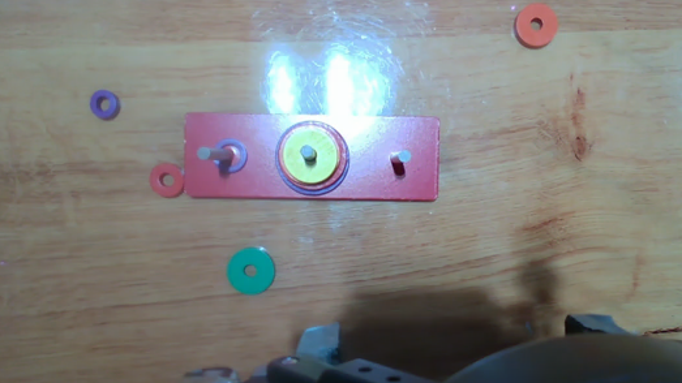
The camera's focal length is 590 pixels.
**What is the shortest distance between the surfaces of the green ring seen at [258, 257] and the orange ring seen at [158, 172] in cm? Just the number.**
5.9

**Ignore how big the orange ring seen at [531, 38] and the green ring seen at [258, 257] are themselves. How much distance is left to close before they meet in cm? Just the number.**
23.5

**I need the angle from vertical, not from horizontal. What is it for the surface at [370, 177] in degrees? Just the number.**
88

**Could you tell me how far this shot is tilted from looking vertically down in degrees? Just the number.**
1

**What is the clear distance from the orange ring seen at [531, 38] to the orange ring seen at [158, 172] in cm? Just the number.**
25.7

